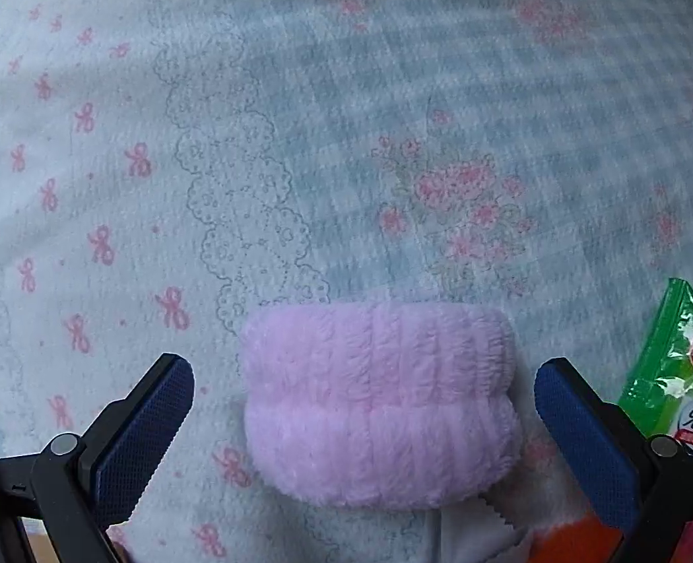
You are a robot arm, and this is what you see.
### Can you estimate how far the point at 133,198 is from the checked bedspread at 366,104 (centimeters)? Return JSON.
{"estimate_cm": 9.7}

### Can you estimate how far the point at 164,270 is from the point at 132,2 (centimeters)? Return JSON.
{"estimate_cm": 14.7}

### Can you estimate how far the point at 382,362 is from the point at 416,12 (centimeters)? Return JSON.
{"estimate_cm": 14.8}

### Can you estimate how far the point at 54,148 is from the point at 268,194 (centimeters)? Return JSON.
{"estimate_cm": 11.0}

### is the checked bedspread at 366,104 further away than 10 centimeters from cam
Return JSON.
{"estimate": true}

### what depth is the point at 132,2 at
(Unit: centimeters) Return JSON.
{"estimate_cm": 15.3}

